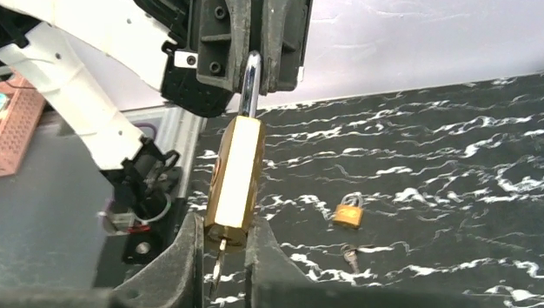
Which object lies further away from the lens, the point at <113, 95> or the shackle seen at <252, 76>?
the point at <113, 95>
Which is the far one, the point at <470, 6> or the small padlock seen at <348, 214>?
the point at <470, 6>
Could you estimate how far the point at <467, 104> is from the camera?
70.3 cm
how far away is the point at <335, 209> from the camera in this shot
58.2 cm
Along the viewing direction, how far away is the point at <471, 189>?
57.2 cm
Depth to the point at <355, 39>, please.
74.1 cm
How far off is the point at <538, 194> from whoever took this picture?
54.9 cm
